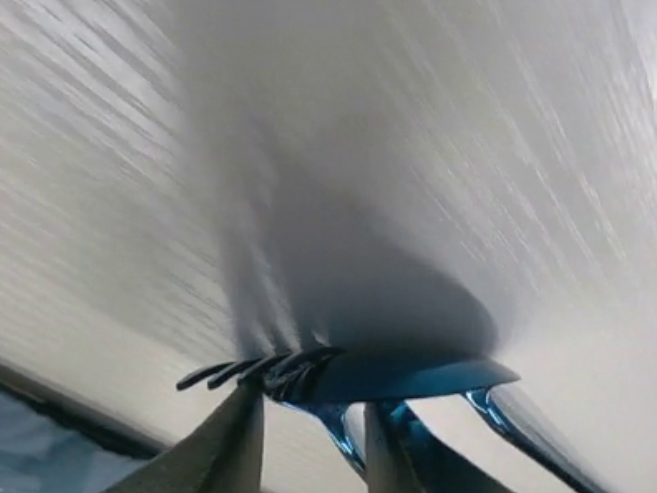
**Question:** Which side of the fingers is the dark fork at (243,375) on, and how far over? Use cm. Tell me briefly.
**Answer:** 1.4 centimeters left.

